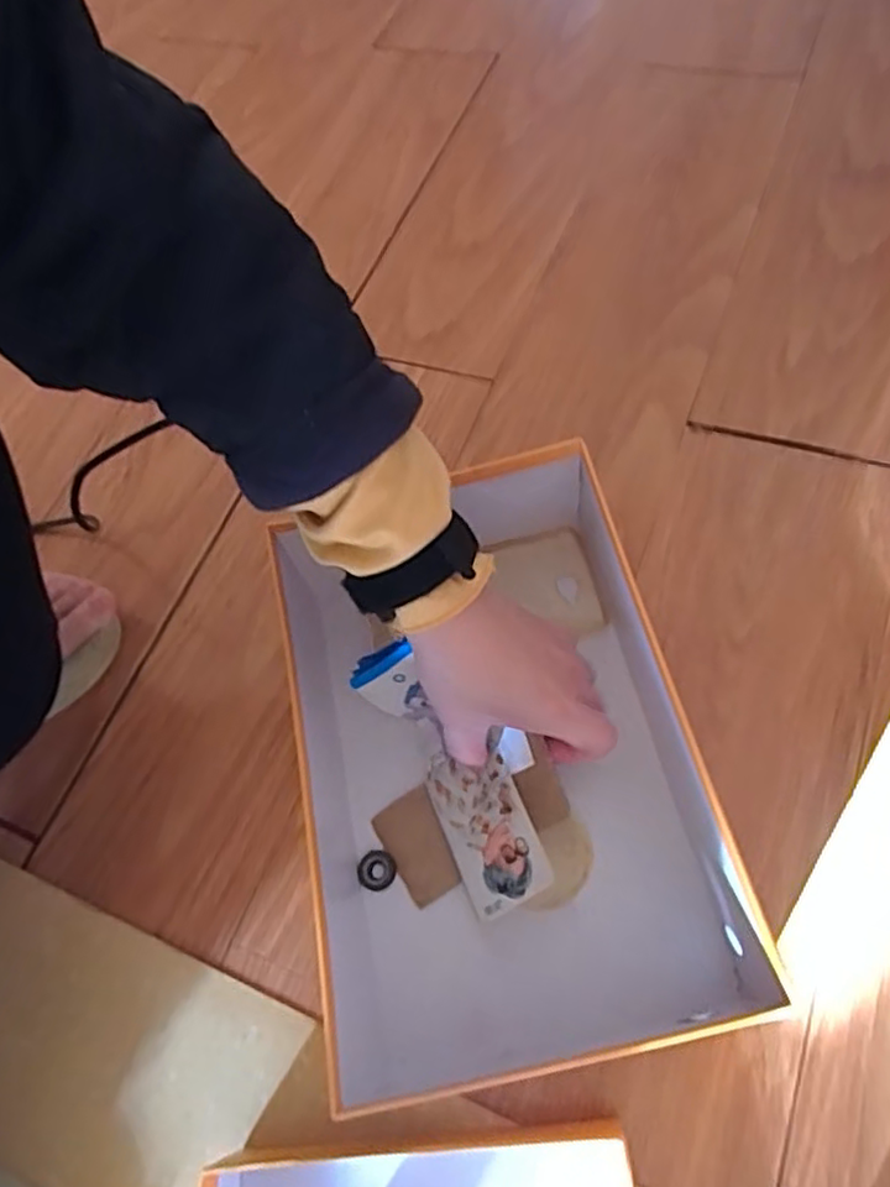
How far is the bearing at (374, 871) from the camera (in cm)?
41.4
